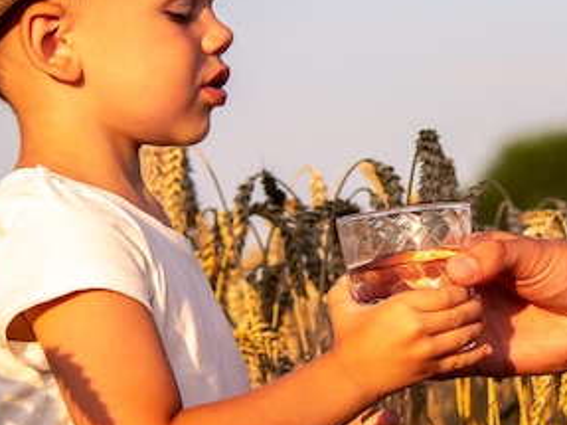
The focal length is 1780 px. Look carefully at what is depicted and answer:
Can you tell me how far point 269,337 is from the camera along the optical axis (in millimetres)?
3095

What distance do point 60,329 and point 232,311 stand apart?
2.18 meters

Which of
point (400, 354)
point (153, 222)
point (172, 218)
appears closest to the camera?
point (400, 354)

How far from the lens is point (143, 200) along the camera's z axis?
7.79ft

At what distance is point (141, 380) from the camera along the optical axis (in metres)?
2.04

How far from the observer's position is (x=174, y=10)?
2281 mm

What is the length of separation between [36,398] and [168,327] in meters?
0.19

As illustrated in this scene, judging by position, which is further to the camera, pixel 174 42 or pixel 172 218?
pixel 172 218

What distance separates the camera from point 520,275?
2.24 metres

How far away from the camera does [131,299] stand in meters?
2.11

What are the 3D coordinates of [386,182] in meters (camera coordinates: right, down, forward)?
(0.20, -0.06, 3.45)

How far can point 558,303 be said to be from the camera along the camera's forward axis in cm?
231

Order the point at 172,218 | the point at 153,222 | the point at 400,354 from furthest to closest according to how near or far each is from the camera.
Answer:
1. the point at 172,218
2. the point at 153,222
3. the point at 400,354

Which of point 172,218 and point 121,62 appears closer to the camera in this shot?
point 121,62

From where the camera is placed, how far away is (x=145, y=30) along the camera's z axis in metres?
2.27

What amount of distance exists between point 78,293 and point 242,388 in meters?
0.34

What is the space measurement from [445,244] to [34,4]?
0.65 m

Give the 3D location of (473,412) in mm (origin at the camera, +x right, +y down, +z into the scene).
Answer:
(416, 438, 3910)

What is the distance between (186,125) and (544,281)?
19.6 inches

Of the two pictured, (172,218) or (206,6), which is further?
(172,218)

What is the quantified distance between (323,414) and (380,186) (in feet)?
4.81

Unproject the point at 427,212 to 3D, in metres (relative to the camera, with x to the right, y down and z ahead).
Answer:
(0.16, 0.00, 2.04)

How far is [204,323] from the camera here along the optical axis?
2.29 metres
